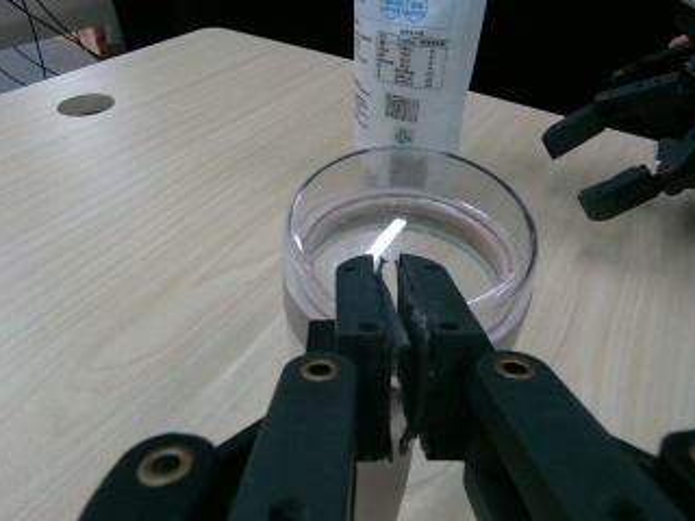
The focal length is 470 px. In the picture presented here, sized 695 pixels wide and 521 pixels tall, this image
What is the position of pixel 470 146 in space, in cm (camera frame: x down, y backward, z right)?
(-9.8, -40.3, 10.5)

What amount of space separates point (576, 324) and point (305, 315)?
0.631 ft

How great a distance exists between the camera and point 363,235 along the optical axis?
17.2cm

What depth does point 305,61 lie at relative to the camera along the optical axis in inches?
21.07

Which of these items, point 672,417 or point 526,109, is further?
point 526,109

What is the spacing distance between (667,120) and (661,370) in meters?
0.179

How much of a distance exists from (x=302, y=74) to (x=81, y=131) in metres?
0.227

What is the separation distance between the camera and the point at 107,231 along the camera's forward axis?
29.9 cm

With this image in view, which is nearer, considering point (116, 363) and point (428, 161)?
point (428, 161)

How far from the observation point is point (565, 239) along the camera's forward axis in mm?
314

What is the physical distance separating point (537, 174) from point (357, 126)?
0.521ft

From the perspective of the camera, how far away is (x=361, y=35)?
0.267 meters

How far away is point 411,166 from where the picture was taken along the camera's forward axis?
6.78 inches

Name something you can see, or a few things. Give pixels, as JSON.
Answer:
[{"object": "glass jar", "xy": [409, 246]}]

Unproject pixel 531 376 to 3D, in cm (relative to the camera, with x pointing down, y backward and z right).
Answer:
(1.7, -7.0, 2.7)

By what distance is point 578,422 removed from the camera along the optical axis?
60 millimetres

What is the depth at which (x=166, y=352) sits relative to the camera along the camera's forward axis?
232mm

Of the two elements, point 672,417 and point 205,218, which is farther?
point 205,218
